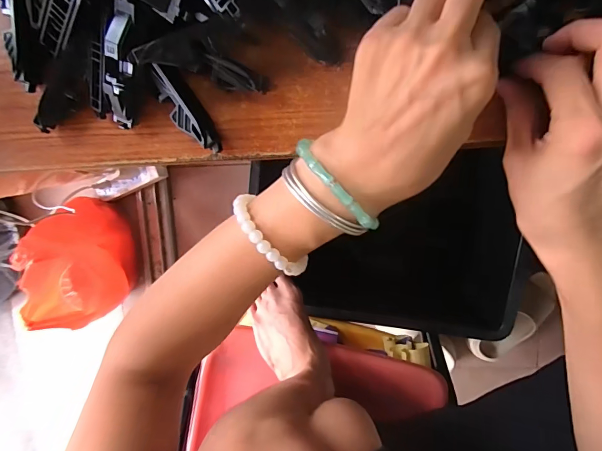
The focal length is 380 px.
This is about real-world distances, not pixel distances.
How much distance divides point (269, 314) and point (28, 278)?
0.57 metres

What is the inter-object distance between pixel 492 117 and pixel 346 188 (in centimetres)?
12.5

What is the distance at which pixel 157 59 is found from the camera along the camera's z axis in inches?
9.16

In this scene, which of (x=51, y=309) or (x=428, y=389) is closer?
(x=428, y=389)

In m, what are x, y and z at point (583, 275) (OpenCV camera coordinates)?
(0.164, 0.029, 0.214)

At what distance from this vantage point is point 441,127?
17.9cm

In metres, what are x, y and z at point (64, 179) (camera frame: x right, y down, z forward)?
(-0.491, -0.095, 0.798)

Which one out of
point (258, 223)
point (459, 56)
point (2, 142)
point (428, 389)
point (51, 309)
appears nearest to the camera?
point (459, 56)

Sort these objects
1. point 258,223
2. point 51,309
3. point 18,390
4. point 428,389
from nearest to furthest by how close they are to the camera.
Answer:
point 258,223, point 428,389, point 51,309, point 18,390

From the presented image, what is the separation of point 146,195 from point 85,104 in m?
0.65

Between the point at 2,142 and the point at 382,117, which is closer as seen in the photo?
the point at 382,117

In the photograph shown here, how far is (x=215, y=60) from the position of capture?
242 millimetres

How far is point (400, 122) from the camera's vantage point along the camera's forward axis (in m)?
0.18

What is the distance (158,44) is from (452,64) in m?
0.17

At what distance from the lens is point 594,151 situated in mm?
179

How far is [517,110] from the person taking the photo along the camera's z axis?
8.82 inches

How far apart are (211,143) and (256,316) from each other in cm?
30.4

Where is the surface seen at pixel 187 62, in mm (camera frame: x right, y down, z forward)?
(-70, -102, 237)

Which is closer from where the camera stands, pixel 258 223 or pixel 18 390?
pixel 258 223

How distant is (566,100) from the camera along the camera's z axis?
0.19 metres

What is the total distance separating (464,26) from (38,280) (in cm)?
87.3

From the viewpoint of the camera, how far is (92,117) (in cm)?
27.3

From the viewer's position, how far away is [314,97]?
25.7 cm
